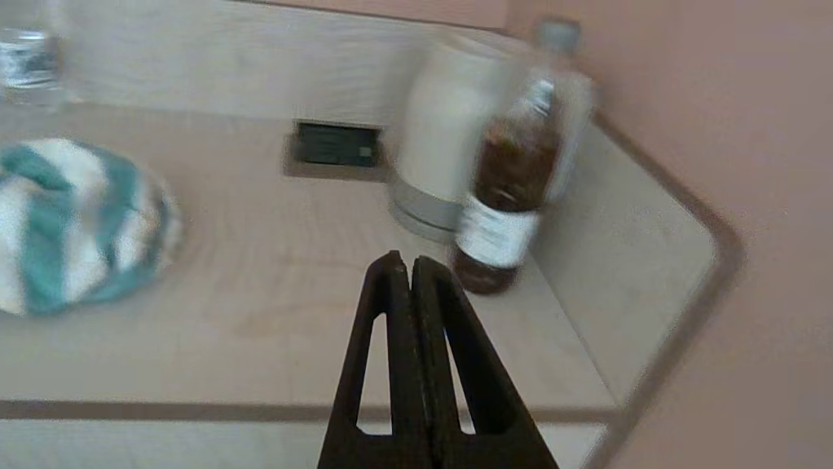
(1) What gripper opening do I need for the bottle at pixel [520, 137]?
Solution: 5.6 cm
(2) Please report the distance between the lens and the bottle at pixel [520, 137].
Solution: 38.6 cm
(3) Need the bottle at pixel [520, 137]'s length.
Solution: 19.4 cm
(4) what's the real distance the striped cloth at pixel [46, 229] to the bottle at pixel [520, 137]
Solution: 35.0 cm
